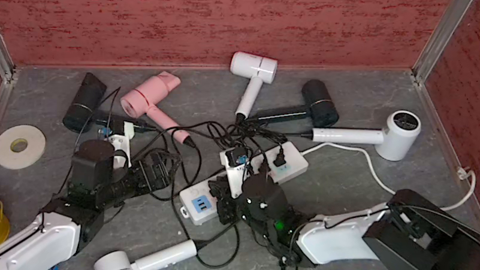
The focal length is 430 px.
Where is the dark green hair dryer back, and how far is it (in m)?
(319, 107), 1.085 m
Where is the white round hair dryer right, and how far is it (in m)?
(397, 136), 0.982 m
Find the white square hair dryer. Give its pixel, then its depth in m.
(259, 70), 1.155 m
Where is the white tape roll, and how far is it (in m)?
(36, 143), 1.064 m
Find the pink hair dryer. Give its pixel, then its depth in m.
(144, 99), 1.087 m
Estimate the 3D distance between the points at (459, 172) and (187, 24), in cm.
76.7
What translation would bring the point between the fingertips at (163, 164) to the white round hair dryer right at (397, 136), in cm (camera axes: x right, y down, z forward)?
52.1, -5.1, 10.8
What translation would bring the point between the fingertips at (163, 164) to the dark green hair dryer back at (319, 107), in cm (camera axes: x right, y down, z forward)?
37.3, -11.7, 21.2
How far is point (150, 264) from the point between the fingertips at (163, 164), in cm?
19.3
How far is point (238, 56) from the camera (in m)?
1.182
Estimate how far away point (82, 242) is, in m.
0.650
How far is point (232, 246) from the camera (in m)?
0.908
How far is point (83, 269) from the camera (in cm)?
86.2
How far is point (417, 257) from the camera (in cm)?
49.2
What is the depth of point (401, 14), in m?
1.119
